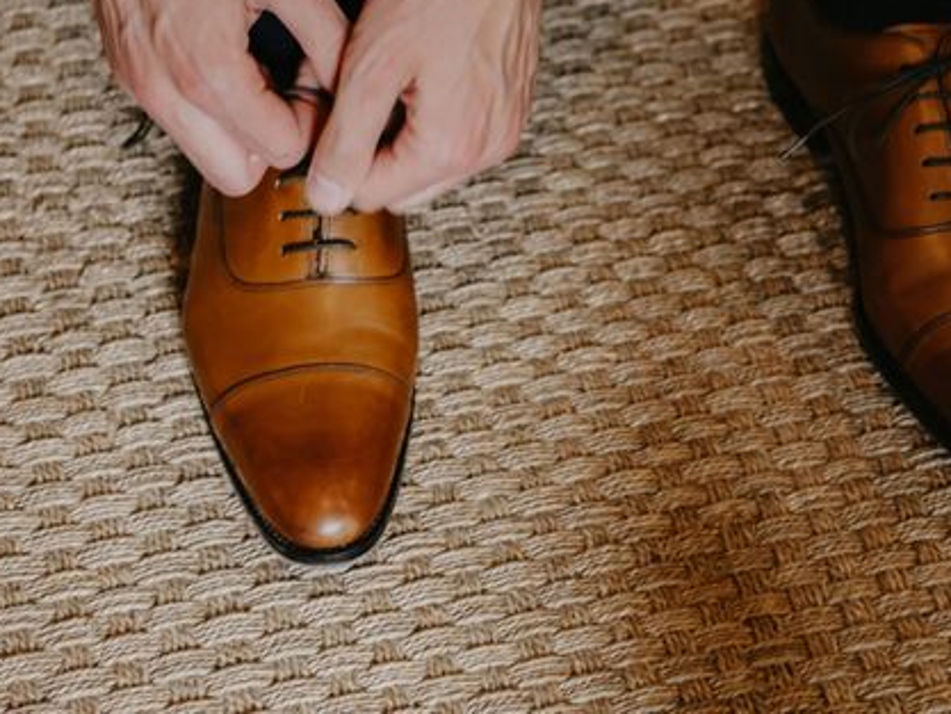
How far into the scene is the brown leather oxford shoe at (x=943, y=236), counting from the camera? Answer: Around 1.106m
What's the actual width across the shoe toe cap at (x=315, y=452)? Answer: Around 0.080m
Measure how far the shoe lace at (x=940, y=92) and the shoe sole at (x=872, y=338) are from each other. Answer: Around 0.116m
